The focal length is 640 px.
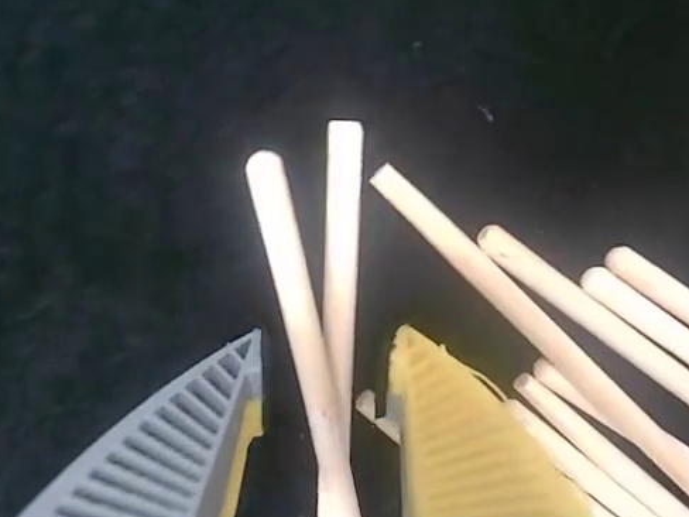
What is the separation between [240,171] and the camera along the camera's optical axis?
0.356ft

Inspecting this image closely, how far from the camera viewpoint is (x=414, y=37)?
105 millimetres

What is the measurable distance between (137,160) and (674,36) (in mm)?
91

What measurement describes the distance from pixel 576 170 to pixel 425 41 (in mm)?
34

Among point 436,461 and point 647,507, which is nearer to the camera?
point 436,461

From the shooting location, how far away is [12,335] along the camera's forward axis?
0.111 metres

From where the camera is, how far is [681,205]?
0.115 metres

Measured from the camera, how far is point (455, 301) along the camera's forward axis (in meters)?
0.119

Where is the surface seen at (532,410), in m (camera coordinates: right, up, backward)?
(0.036, -0.029, -0.125)

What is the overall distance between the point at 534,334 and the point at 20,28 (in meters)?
0.101

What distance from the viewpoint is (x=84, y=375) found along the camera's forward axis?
0.114m

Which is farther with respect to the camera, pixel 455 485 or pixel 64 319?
pixel 64 319

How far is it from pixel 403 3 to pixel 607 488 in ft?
0.327

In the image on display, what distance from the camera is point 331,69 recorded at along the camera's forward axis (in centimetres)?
10.6

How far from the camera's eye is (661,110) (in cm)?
11.1

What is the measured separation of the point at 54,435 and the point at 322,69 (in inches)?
3.18

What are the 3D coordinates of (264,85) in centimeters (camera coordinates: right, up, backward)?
(-1.3, 2.8, -10.6)

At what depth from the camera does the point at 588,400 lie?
0.407 feet

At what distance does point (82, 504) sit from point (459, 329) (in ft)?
0.227

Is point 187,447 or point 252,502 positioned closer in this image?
point 187,447

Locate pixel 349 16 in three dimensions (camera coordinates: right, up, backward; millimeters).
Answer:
(1, 39, -104)
